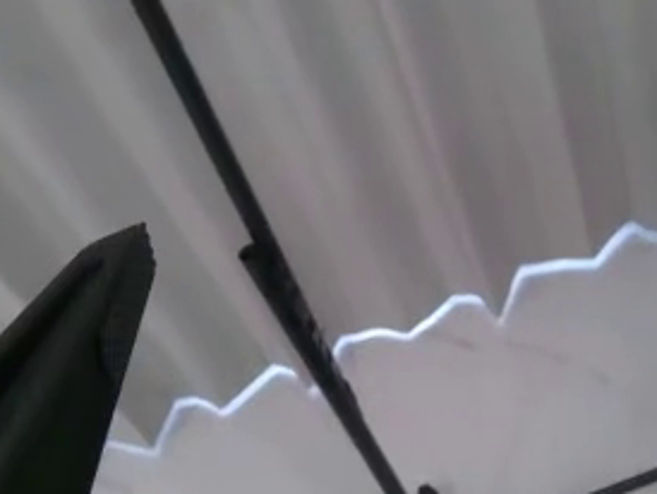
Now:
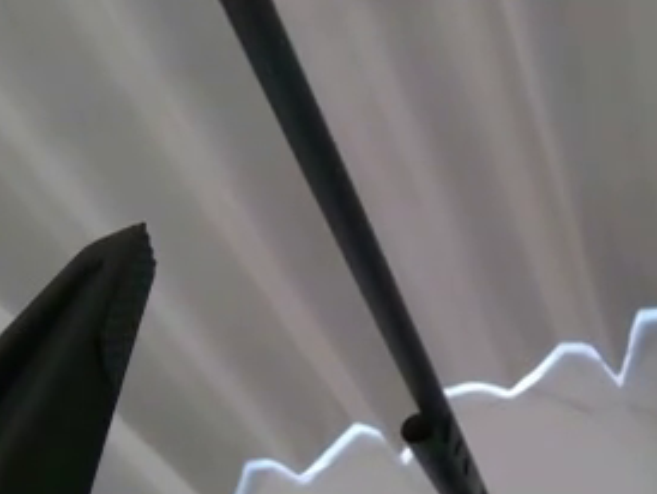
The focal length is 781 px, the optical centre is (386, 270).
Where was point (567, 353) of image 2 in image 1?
[457, 303]
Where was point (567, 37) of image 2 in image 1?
[433, 18]
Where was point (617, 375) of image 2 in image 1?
[498, 318]
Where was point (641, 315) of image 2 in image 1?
[523, 270]
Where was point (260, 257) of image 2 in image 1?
[181, 202]
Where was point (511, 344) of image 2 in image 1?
[408, 296]
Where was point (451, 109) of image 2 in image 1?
[341, 77]
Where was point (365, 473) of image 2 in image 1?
[278, 406]
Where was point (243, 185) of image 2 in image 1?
[166, 137]
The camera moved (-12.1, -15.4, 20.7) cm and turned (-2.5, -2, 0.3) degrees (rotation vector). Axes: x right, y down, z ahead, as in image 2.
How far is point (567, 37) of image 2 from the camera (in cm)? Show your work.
Match in image 1: (433, 18)
Lens distortion: small
Corrected for the turn = (433, 18) rotated by (2.5, 2, -0.3) degrees = (460, -21)
Disparity in x = 460 - 567 = -107 px
Pixels from centre = 460 - 386 = 74 px
Depth = (focal length × move right - pixels from centre × move ahead) / disparity = (781 × (-12.1) - 74 × 20.7) / (-107) = (-9450.1 - 1531.8) / (-107) = -10981.9 / (-107) = 102.6 cm
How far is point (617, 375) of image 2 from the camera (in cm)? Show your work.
Match in image 1: (498, 318)
Lens distortion: small
Corrected for the turn = (498, 318) rotated by (2.5, 2, -0.3) degrees = (526, 283)
Disparity in y = 283 - 375 = -92 px
Pixels from centre = 283 - 270 = 13 px
Depth = (focal length × move down - pixels from centre × move ahead) / disparity = (781 × (-15.4) - 13 × 20.7) / (-92) = (-12027.4 - 269.1) / (-92) = -12296.5 / (-92) = 133.7 cm
